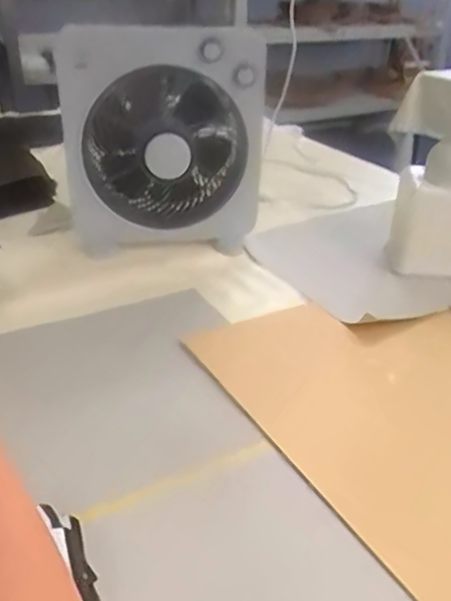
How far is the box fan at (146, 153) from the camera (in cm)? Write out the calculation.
Opposite edges: (159, 25), (159, 242)
True size ≈ 37.5 cm
Apparent size = 242 − 25 = 217 px
Focal length ≈ 610 px
Depth = focal length × true size / apparent size = 610 × 37.5 / 217 = 105.4 cm
